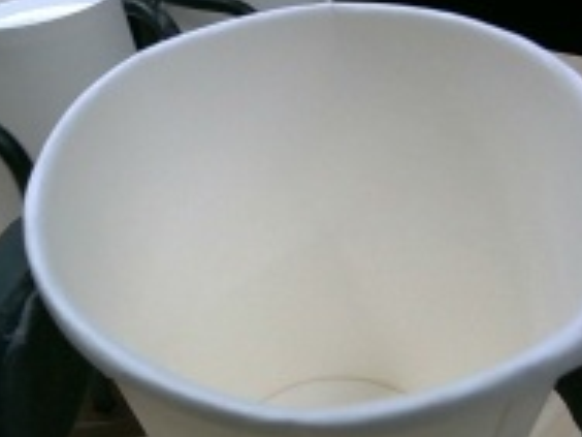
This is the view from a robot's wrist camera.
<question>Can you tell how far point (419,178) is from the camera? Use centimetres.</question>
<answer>It's roughly 10.1 centimetres from the lens.</answer>
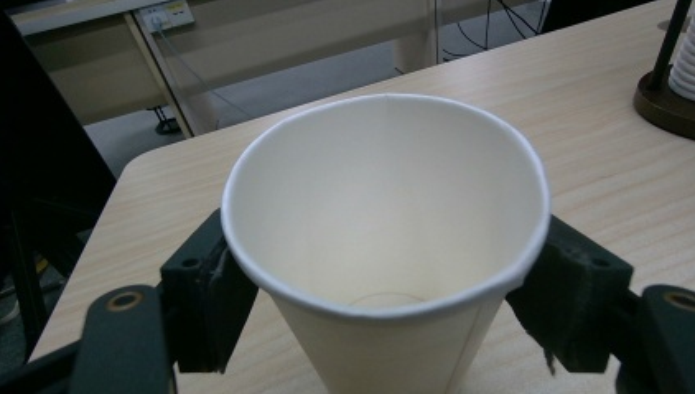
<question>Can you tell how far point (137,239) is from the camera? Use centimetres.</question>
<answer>It's roughly 23.0 centimetres from the lens.</answer>
